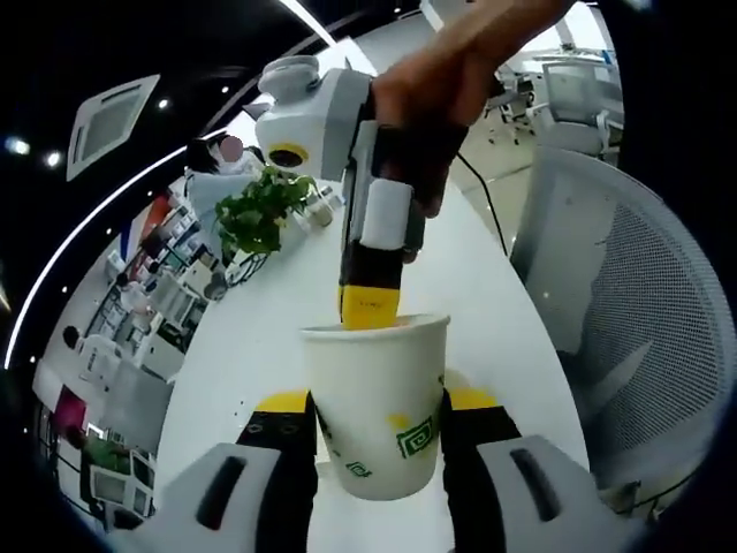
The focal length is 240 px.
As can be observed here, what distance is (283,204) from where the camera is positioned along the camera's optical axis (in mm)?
732

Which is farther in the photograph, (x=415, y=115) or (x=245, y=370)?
(x=245, y=370)

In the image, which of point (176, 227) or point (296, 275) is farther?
point (176, 227)

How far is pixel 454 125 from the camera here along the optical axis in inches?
5.18

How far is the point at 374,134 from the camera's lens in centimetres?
11.5

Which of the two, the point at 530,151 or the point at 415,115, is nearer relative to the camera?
the point at 415,115

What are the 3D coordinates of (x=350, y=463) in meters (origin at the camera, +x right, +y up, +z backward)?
(-0.010, -0.080, -0.081)

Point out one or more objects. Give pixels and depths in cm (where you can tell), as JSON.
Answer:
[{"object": "table", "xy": [265, 334], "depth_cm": 57.4}, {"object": "white paper cup", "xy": [380, 369], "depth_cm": 7.8}, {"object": "grey mesh office chair", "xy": [628, 288]}, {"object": "potted green plant", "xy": [259, 213], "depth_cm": 66.3}]

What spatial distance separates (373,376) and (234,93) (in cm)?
579.4

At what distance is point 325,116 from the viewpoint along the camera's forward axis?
11.1 centimetres

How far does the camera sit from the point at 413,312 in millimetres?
395

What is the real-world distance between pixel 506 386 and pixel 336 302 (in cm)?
37.1

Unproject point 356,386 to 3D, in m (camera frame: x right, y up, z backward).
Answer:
(-0.006, -0.038, -0.078)

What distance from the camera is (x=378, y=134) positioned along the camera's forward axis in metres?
0.115

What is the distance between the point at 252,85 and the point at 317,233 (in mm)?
5173

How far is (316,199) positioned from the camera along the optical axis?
807mm

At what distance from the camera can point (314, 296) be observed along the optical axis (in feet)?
1.882

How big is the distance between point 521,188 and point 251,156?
2.365 metres
